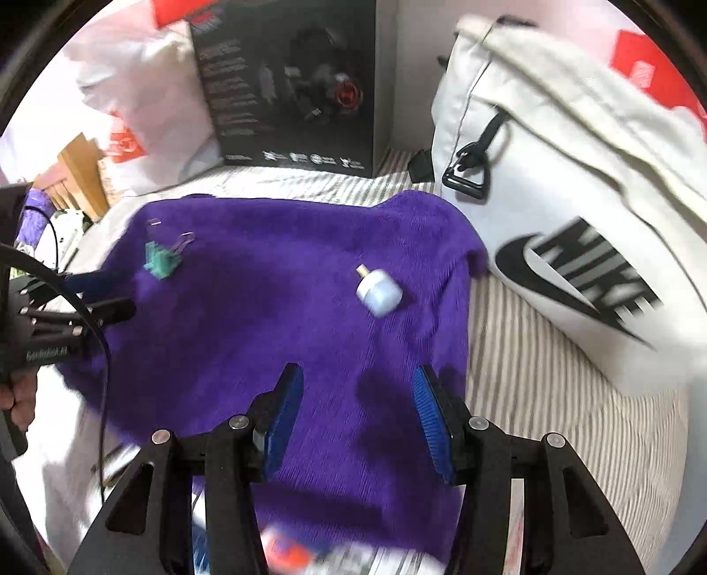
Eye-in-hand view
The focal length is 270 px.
Query: Work out how far pixel x=310, y=377 is from the camera's viewpoint. Give it in cm. Leave out the unit.
Result: 16.4
Query: Please give distance of pixel x=238, y=366 from pixel x=490, y=283. Give it in cm. Leave out the unit.
Result: 20.1
Query: Say the depth of pixel x=311, y=151. Give it in cm. Leave out the unit.
Result: 26.6
